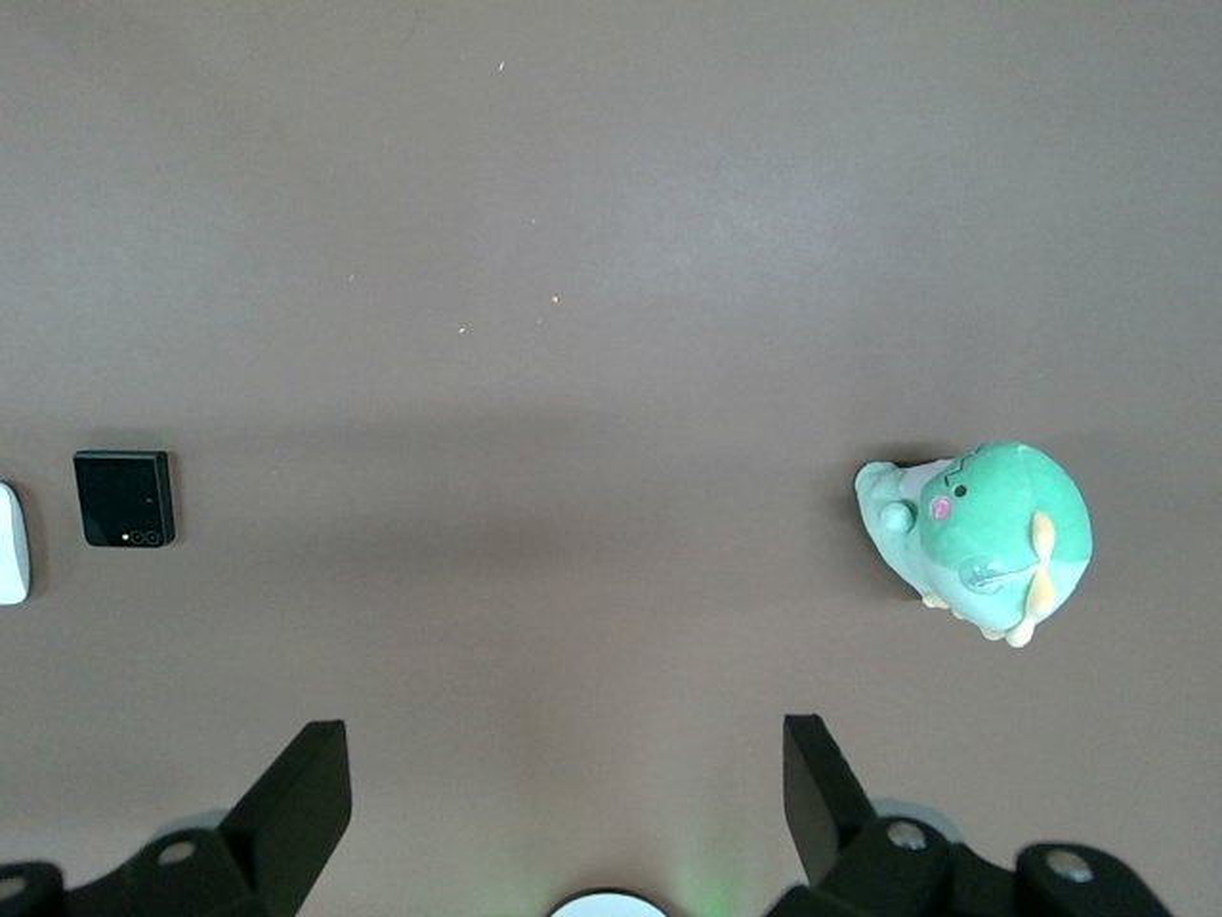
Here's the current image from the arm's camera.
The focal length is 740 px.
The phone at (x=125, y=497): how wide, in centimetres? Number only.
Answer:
7.8
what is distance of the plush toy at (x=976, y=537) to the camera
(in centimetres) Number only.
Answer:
46.4
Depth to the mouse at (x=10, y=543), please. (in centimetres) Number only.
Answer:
63.0
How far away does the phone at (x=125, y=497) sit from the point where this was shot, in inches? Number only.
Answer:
24.6
